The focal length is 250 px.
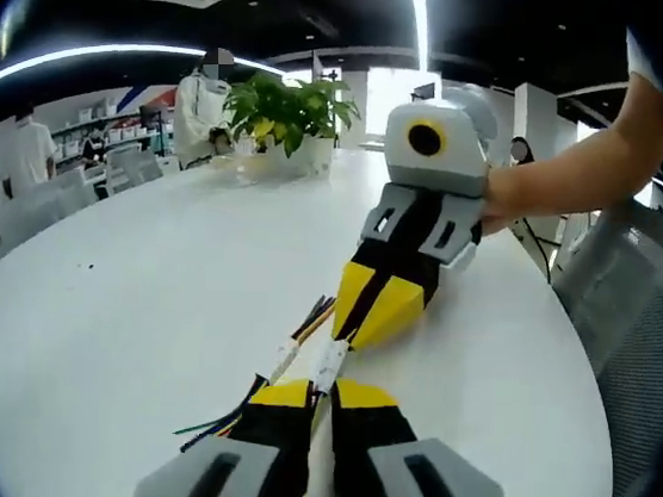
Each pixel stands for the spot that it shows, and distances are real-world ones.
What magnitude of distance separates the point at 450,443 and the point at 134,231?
0.500 m

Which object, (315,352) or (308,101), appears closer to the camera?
(315,352)

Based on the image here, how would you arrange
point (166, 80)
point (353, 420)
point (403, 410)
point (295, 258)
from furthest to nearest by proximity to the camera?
point (166, 80), point (295, 258), point (403, 410), point (353, 420)

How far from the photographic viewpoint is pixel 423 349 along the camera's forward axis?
0.160m

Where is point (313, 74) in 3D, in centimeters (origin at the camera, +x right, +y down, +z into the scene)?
(-13.7, -140.9, 167.6)

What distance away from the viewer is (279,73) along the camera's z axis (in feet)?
15.773

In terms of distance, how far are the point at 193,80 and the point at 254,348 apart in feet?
5.154

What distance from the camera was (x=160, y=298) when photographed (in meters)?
0.194

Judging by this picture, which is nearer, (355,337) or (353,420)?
(353,420)

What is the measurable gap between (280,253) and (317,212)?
153 millimetres

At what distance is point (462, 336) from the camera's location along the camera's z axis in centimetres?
17.0

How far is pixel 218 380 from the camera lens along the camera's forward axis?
0.129 meters

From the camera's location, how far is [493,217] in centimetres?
19.4

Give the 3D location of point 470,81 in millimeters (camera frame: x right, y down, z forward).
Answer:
(2979, -3623, 3898)

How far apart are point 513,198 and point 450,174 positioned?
0.088m

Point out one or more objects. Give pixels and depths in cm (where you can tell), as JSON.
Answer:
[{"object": "mesh chair", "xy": [644, 314]}, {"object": "white bench", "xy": [125, 314], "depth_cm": 16.7}, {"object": "potted plant", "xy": [286, 116], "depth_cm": 57.0}, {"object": "white JST connector", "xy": [330, 365], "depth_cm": 12.5}]

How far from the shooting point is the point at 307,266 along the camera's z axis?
258 mm

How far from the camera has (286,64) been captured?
4.667 metres
